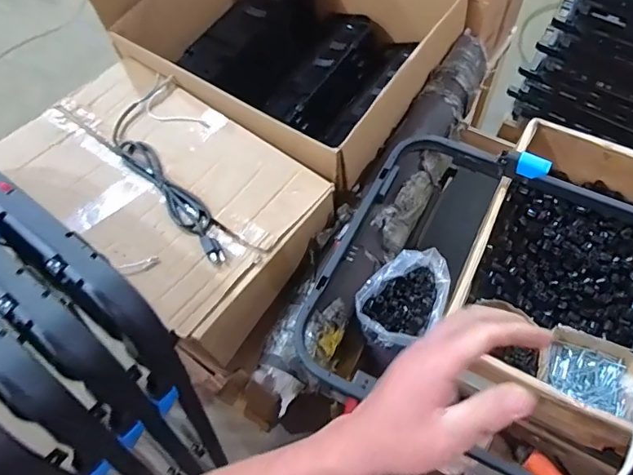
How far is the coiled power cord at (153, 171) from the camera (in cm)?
81.2
